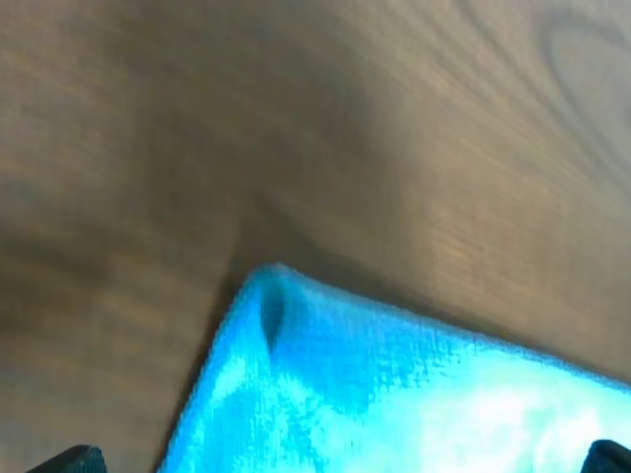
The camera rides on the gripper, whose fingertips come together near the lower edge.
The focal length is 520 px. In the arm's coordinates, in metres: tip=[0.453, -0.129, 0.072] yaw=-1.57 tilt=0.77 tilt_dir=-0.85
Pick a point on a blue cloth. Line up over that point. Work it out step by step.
Blue cloth: at (385, 435)
Going straight down, the gripper lands at: (182, 396)
Error right in the picture ≈ 0.078 m
Error up in the picture ≈ -0.022 m
Picture right, in the arm's axes = (cos(yaw), sin(yaw)) = (cos(-1.57), sin(-1.57)) = (0.001, -1.000)
Picture up, in the arm's axes = (-sin(yaw), cos(yaw)) = (1.000, 0.001)
Move = error right × picture right + error up × picture up = 0.078 × (0.001, -1.000) + (-0.022) × (1.000, 0.001) = (-0.022, -0.078) m
New position = tip + move = (0.453, -0.129) + (-0.022, -0.078) = (0.431, -0.207) m
Length of the move = √((-0.022)² + (-0.078)²) = 0.081 m
Already lined up (within 0.02 m)? 0.081 ≥ 0.02, so no
